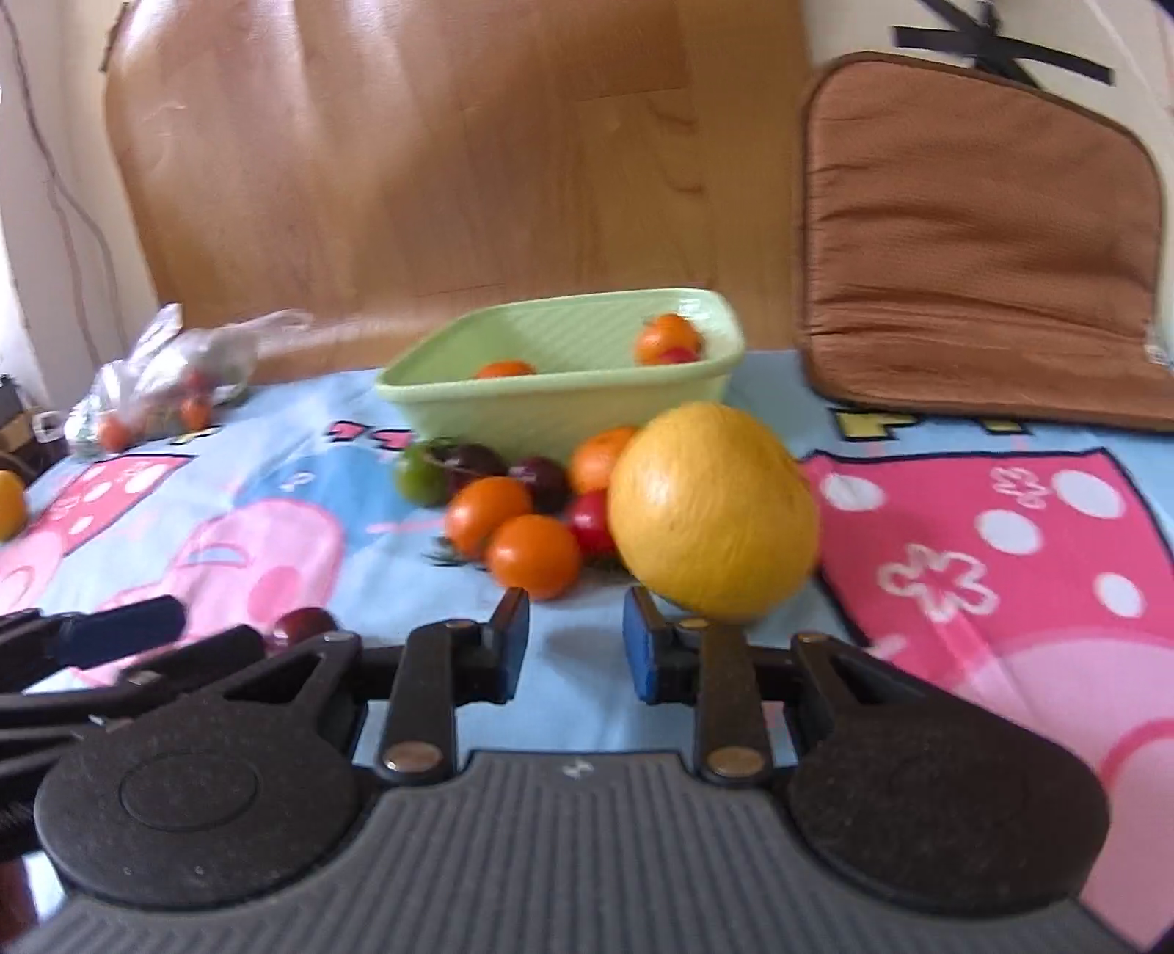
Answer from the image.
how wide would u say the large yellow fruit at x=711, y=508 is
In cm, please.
Approx. 5.6 cm

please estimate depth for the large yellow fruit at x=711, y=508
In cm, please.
Approx. 13.5 cm

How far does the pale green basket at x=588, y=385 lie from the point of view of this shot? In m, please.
Approx. 0.213 m

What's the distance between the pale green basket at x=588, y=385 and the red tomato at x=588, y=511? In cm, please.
Approx. 5.2 cm

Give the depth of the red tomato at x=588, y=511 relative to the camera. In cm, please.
Approx. 19.2 cm

